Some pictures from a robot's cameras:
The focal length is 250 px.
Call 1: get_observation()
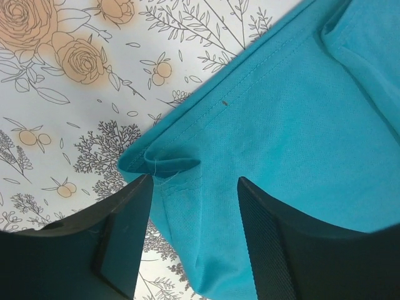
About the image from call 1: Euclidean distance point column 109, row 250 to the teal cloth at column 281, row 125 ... 15.1 centimeters
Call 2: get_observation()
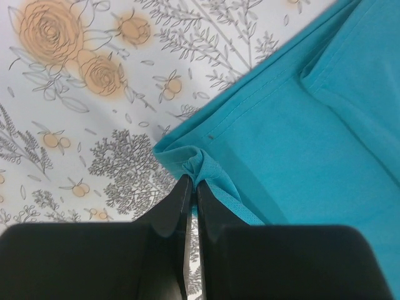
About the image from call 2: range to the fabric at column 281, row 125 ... 19.0 centimeters
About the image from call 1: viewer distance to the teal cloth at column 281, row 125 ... 18.6 centimeters
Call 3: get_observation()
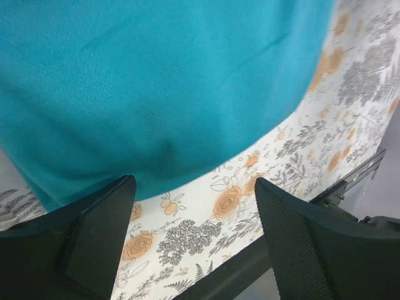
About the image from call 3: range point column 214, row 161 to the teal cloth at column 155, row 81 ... 7.7 centimeters
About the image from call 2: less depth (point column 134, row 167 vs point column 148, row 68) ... point column 148, row 68
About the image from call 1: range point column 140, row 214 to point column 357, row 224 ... 22.3 centimeters
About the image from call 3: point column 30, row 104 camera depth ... 10.2 centimeters
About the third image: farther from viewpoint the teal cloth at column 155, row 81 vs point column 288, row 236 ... the teal cloth at column 155, row 81
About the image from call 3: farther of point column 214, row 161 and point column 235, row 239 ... point column 235, row 239
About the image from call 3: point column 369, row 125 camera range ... 45.6 centimeters
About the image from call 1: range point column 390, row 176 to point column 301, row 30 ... 15.8 centimeters
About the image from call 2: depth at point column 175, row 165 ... 18.5 centimeters
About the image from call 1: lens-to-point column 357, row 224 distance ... 23.8 centimeters
